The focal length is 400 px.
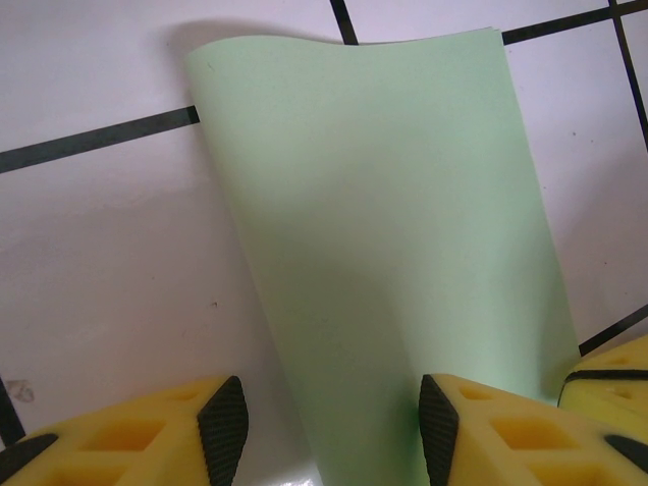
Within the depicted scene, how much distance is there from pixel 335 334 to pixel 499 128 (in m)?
0.08

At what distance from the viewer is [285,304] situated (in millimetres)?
97

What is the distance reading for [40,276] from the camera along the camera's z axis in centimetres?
8.1

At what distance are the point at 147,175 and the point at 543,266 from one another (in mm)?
114

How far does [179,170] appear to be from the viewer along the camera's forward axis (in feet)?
0.30

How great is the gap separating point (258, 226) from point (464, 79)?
0.240 feet

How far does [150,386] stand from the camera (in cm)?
8.7

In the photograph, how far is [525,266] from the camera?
0.12m

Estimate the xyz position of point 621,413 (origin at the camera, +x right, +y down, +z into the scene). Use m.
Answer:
(0.071, 0.041, 0.095)

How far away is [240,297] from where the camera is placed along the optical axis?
94 millimetres

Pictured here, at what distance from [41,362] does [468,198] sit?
0.11m

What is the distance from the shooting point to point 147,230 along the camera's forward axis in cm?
8.8

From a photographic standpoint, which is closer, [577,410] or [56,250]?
[56,250]

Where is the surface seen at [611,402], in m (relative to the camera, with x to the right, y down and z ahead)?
(0.071, 0.039, 0.098)

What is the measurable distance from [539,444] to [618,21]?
14.3cm

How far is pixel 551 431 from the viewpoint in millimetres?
66

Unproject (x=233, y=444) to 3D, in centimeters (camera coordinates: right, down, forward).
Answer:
(-2.0, 4.5, 8.9)

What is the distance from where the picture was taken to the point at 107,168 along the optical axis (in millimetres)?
86

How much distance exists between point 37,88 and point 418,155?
89 millimetres

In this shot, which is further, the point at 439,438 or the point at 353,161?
the point at 353,161
